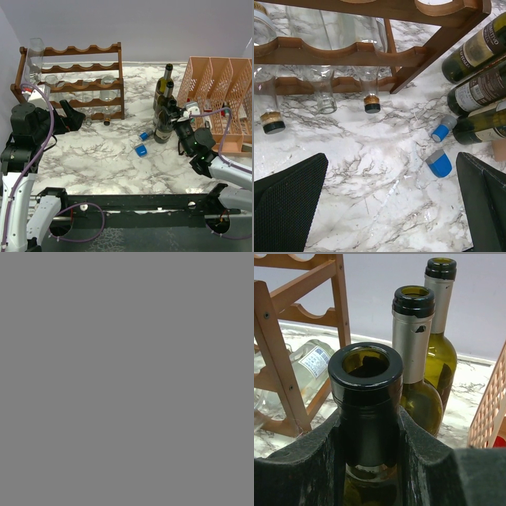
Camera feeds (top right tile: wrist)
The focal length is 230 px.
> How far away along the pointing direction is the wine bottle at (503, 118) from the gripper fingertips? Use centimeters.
20.5cm
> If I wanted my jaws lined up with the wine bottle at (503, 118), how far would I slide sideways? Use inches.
7.8in right
